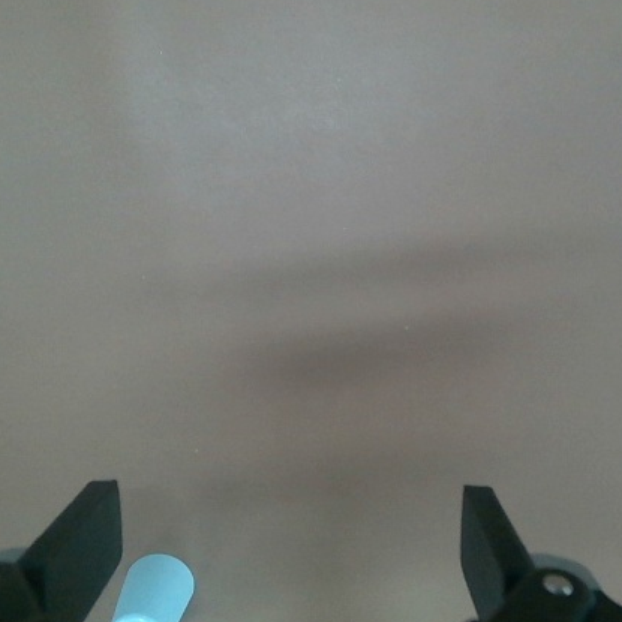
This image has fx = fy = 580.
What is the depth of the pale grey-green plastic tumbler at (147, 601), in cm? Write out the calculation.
Actual span: about 6.5 cm
Endpoints: (120, 592), (181, 613)
Apparent span = sqrt((181 - 120)^2 + (613 - 592)^2) = 65 px
Distance from the camera = focal length * actual span / apparent span = 580 * 6.5 / 65 = 58.0 cm
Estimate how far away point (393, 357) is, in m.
0.594
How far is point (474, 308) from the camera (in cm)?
58.5
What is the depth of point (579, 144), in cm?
55.4
